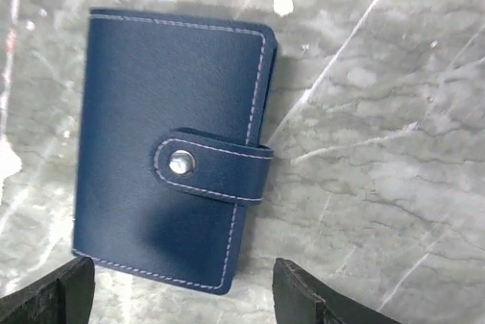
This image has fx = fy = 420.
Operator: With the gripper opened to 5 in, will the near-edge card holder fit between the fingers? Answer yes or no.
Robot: Yes.
